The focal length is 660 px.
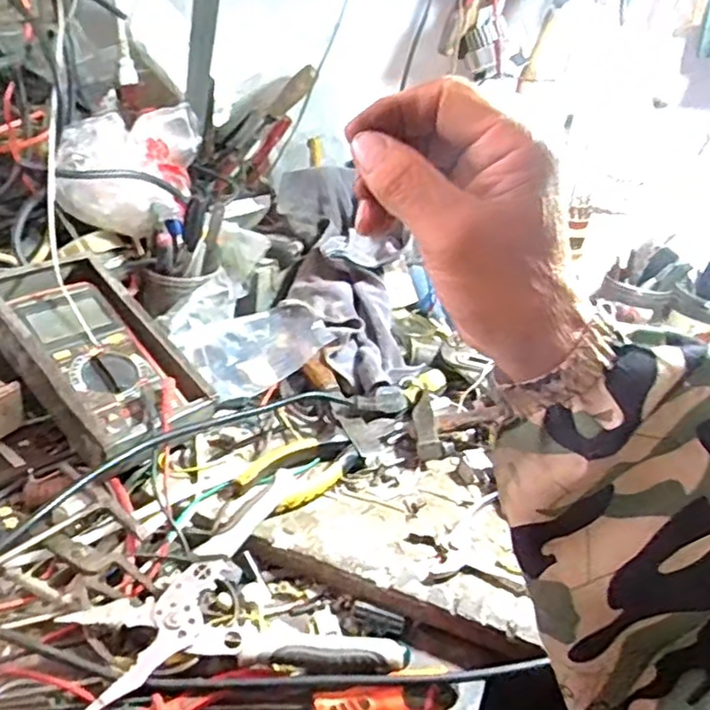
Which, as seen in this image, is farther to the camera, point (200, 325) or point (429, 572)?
point (200, 325)

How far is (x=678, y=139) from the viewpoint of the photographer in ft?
2.737

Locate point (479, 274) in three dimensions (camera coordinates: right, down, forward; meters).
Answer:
(0.048, -0.031, 0.252)

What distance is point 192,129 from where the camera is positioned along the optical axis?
72.3 cm

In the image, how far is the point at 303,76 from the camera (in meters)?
0.898

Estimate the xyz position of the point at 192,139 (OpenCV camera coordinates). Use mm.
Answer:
(-179, -238, 728)

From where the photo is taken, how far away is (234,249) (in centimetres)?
70.8

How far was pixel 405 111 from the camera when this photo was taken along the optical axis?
272mm

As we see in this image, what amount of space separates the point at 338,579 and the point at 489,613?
108mm

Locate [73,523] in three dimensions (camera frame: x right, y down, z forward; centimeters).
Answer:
(-20.1, 12.0, 47.1)

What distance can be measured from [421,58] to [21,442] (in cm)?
64.9

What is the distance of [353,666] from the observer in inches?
15.74

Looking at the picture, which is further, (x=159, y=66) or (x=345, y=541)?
(x=159, y=66)

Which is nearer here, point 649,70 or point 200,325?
point 200,325

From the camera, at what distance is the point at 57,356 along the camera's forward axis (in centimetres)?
53.6

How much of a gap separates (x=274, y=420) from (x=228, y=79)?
565 mm

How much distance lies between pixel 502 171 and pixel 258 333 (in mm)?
457

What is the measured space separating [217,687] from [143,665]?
4.4 cm

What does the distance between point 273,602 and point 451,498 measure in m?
0.171

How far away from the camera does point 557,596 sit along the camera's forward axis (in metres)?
0.310

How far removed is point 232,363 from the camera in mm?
662

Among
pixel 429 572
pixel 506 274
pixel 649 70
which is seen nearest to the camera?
pixel 506 274

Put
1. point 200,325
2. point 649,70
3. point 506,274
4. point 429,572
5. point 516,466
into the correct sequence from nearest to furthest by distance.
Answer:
point 506,274, point 516,466, point 429,572, point 200,325, point 649,70
